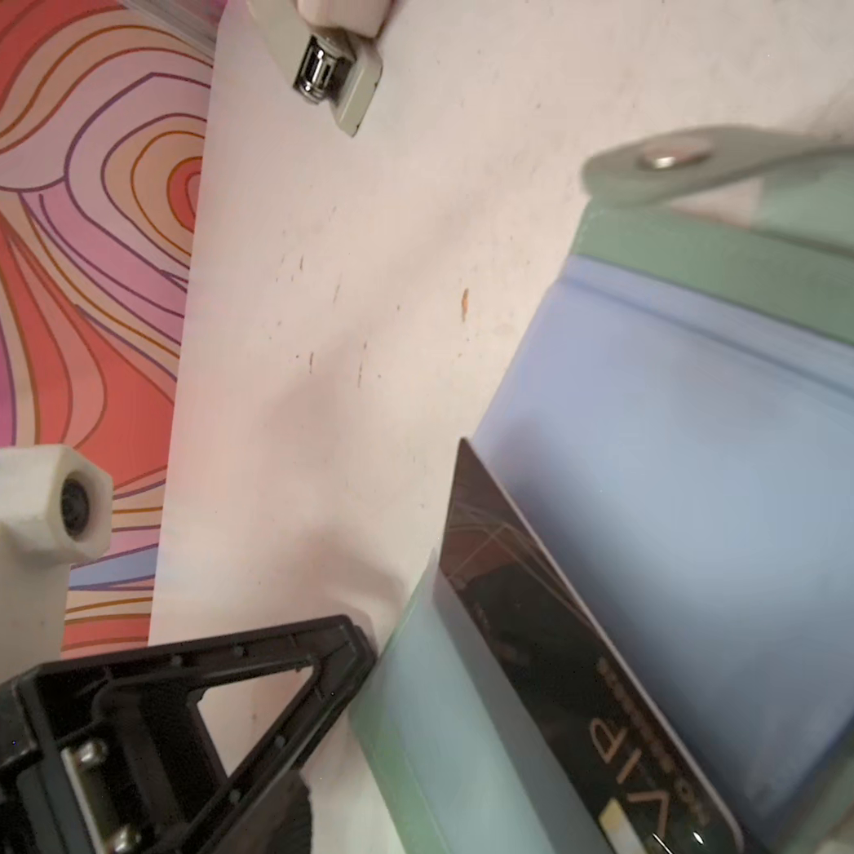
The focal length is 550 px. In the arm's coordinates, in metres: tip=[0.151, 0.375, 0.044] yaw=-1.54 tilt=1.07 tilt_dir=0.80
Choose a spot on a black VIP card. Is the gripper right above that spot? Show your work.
Black VIP card: pixel (670, 830)
Where the gripper would land: (597, 768)
Offset right in the image ≈ 0.028 m
Offset up in the image ≈ -0.001 m
Image right, in the arm's axes = (cos(yaw), sin(yaw)) = (cos(-1.54), sin(-1.54)) = (0.031, -1.000)
Image up, in the arm's axes = (-sin(yaw), cos(yaw)) = (1.000, 0.031)
Move = offset right × image right + offset up × image up = 0.028 × (0.031, -1.000) + (-0.001) × (1.000, 0.031) = (0.000, -0.028) m
New position = tip + move = (0.151, 0.375) + (0.000, -0.028) = (0.151, 0.347) m
Length of the move = √(0.000² + (-0.028)²) = 0.028 m
Lined up (within 0.02 m)? 0.028 ≥ 0.02, so no
